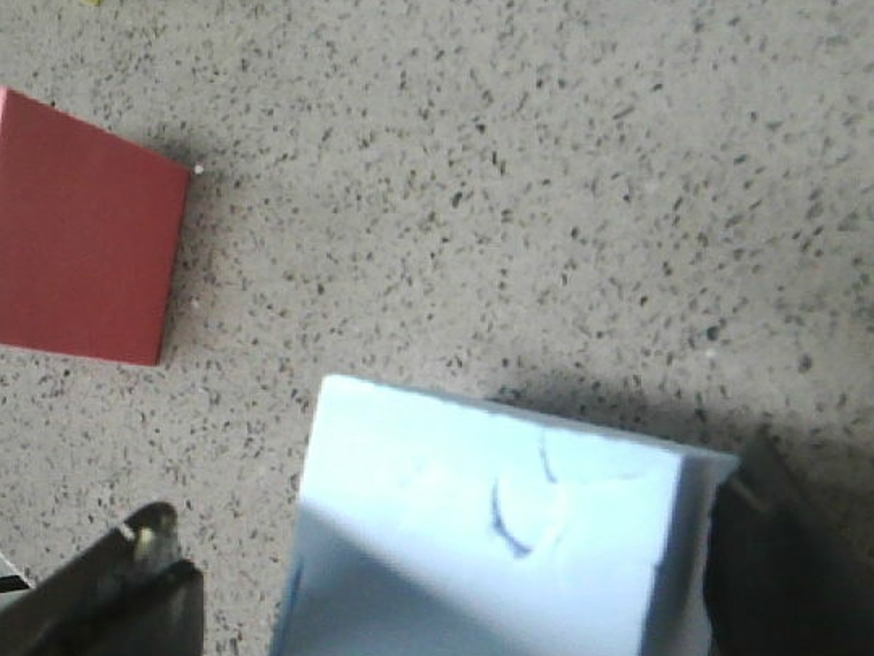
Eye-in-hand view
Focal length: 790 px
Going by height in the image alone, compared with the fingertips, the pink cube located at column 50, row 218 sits higher.
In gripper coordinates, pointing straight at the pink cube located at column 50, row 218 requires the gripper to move up.
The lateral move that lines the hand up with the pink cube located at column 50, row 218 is 9.9 centimetres to the left.
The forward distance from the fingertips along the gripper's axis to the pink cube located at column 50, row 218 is 10.0 centimetres.
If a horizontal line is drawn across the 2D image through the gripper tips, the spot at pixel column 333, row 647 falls below it.
